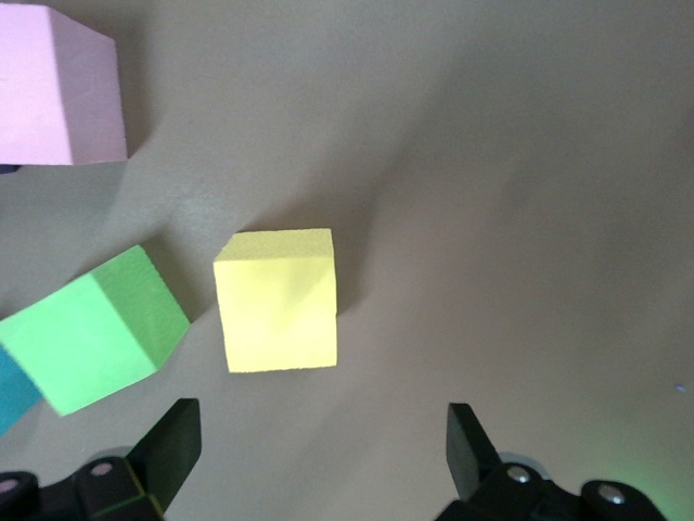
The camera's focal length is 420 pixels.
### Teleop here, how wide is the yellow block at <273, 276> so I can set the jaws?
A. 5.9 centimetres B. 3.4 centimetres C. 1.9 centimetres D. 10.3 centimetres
A

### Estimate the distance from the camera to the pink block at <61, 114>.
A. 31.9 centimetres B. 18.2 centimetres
B

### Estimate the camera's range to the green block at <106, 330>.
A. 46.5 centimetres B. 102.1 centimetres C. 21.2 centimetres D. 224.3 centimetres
C

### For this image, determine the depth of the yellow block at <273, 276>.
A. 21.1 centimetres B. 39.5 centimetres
A

